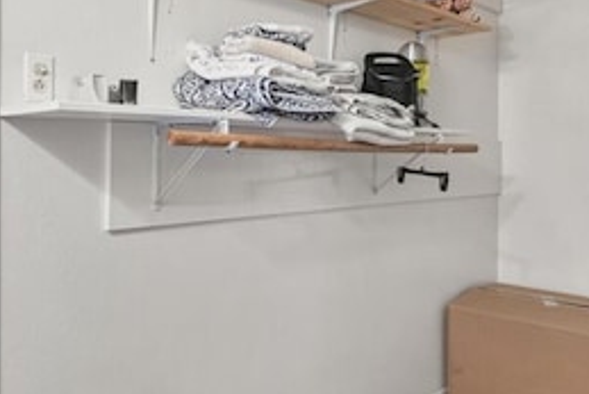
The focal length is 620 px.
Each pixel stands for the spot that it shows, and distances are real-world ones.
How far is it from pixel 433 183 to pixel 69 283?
1788 millimetres

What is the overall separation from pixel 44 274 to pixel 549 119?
2.62 m

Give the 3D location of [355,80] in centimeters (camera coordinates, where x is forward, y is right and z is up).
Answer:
(192, 18, 37)

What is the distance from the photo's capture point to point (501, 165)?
3.35 metres

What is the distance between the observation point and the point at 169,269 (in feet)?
5.73

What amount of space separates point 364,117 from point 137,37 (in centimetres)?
71

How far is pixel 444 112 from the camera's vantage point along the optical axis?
2.91 meters

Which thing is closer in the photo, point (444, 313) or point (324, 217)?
point (324, 217)

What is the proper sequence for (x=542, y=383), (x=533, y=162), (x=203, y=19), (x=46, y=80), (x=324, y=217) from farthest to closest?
(x=533, y=162) → (x=542, y=383) → (x=324, y=217) → (x=203, y=19) → (x=46, y=80)

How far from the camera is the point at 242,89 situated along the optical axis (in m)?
1.54

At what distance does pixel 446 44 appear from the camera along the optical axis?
9.48 ft

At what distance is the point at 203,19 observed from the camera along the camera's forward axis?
1.77 m

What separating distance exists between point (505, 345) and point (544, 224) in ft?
2.54

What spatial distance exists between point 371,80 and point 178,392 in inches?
49.5

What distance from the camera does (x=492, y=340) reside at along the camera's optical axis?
2.83 meters

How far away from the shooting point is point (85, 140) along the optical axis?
1.51m

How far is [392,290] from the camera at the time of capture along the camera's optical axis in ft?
8.68

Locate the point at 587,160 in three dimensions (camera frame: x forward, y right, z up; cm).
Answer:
(313, 140, 19)

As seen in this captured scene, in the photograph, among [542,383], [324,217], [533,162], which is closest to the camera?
[324,217]

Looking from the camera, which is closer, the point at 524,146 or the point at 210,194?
the point at 210,194

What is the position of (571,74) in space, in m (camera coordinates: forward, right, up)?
(3.13, 1.34, 0.61)

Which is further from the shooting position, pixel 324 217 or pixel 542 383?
pixel 542 383

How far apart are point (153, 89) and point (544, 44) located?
2.29 meters
